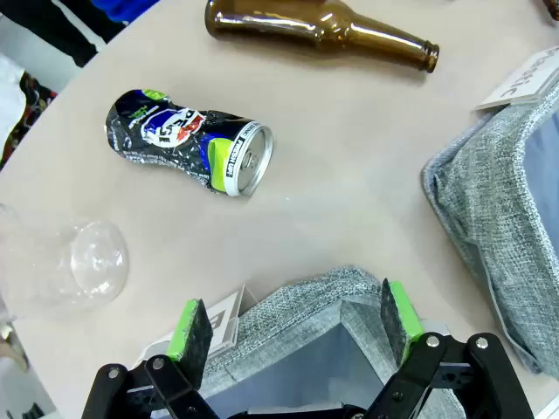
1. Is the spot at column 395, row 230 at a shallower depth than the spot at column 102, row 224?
Yes
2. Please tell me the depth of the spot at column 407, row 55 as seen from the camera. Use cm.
21.1 cm
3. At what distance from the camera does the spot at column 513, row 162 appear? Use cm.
12.0 cm
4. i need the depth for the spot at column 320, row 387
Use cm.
22.4 cm
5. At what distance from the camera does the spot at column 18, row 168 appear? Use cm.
30.3 cm
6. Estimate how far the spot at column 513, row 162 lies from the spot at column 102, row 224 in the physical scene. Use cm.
32.0 cm
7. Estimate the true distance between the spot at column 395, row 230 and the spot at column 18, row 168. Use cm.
43.3 cm
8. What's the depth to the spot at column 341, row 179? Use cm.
24.2 cm
